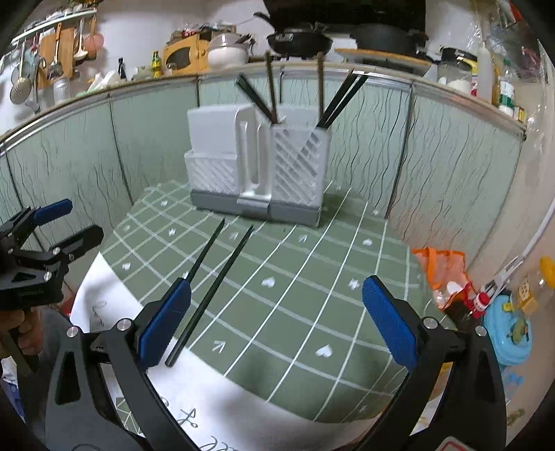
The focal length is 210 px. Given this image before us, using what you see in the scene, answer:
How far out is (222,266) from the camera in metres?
0.278

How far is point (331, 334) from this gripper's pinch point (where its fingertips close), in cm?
12.6

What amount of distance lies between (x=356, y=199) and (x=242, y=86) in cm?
32.7

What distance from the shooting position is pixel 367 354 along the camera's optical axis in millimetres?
177

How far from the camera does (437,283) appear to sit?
0.504 metres

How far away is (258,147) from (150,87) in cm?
73.1

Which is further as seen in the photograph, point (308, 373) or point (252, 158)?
point (252, 158)

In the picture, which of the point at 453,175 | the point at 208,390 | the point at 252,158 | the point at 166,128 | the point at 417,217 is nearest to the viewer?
the point at 208,390

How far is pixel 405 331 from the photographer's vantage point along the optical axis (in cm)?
6.4

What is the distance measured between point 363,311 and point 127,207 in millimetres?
908

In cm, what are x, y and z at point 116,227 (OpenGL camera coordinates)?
(-31.5, -1.2, -33.8)

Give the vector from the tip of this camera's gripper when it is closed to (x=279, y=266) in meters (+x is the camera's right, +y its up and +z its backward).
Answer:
(0.004, -0.023, -0.153)

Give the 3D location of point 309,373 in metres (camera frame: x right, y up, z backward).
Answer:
(0.033, -0.146, -0.166)

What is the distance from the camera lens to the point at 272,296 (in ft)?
0.796

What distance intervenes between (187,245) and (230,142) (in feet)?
0.574

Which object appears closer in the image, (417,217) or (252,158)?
(252,158)

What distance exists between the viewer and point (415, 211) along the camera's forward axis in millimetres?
619

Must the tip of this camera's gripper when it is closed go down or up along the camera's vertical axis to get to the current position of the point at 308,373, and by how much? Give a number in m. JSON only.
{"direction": "down", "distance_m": 0.110}

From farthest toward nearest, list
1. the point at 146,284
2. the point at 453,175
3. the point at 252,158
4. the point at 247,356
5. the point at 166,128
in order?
the point at 166,128, the point at 453,175, the point at 252,158, the point at 146,284, the point at 247,356

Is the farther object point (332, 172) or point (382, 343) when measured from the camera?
point (332, 172)

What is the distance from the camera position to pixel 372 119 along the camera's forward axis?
1.859 ft

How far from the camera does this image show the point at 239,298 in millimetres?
239

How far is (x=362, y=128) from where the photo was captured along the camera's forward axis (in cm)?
60.0

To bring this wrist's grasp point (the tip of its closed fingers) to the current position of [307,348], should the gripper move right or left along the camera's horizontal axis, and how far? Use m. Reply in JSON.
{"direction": "right", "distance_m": 0.031}

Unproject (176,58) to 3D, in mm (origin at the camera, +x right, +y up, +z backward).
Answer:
(-622, 1029, -941)

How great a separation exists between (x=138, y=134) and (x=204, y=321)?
2.650 ft

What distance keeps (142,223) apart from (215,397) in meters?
0.330
